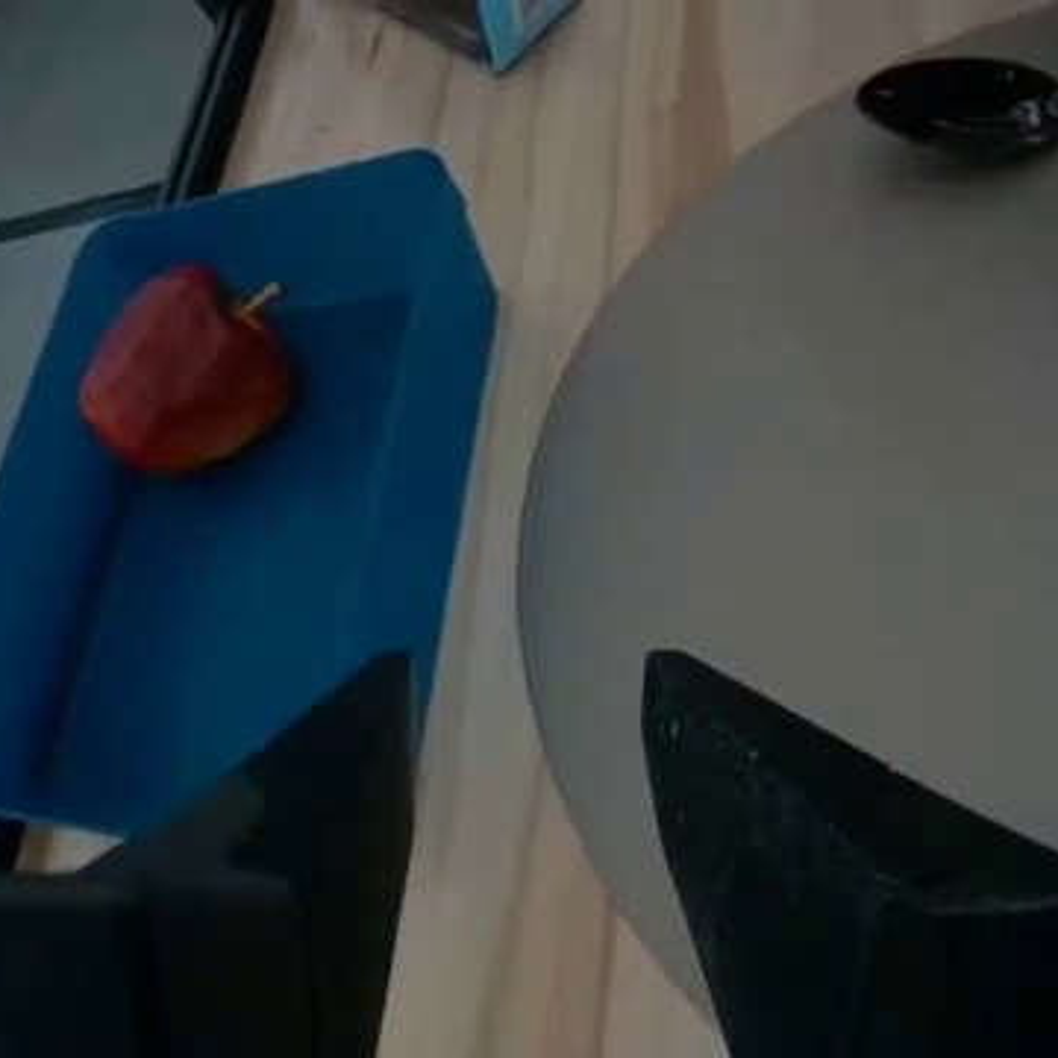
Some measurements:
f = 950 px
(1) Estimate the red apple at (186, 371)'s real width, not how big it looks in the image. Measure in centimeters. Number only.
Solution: 9.5
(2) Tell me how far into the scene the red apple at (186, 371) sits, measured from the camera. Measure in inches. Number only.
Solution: 14.8
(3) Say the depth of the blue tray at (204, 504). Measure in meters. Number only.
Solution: 0.419
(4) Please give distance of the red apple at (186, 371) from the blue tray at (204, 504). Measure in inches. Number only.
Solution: 2.6
